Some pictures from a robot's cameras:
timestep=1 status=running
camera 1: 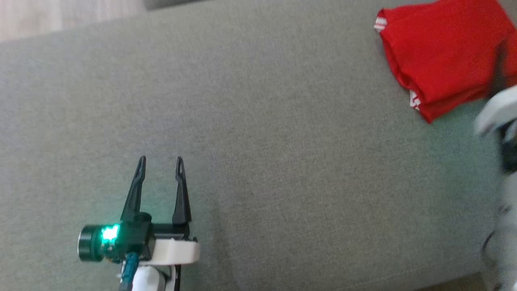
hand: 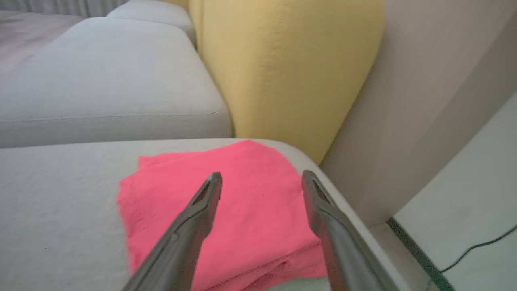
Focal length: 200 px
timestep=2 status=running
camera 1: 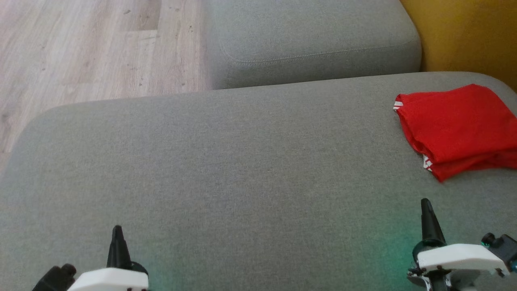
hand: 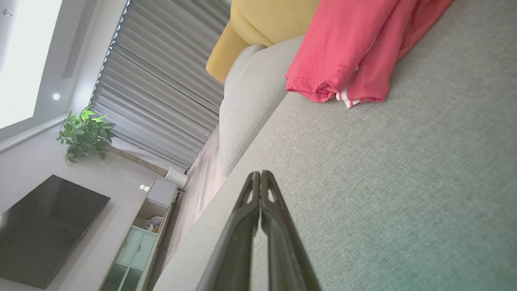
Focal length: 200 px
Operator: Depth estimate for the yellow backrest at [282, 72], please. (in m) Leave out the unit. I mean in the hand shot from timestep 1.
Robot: 0.423
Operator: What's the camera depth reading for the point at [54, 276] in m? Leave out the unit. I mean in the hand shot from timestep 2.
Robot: 1.646
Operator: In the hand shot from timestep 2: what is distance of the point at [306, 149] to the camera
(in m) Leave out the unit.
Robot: 0.231
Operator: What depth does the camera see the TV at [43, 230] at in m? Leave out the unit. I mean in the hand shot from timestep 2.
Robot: 1.851
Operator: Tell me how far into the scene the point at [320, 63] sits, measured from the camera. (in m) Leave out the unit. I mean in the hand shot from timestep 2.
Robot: 0.238
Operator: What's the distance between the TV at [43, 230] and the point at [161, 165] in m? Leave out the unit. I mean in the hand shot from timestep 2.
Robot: 2.134
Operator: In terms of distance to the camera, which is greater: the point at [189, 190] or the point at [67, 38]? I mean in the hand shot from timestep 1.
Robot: point at [67, 38]
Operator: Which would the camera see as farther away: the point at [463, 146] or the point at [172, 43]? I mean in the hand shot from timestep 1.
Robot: point at [172, 43]
